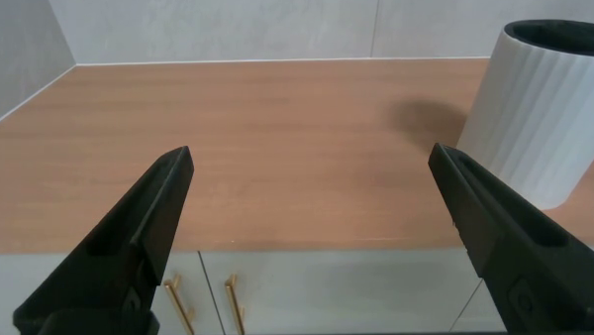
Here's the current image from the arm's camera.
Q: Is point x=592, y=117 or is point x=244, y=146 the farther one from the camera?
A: point x=244, y=146
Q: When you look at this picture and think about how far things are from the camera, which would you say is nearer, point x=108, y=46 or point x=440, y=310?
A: point x=440, y=310
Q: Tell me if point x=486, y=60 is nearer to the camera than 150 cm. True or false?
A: true
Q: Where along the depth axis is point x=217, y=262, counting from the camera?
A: 40.4 cm
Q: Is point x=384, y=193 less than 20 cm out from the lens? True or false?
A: false
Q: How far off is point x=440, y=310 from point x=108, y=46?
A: 93.7 cm
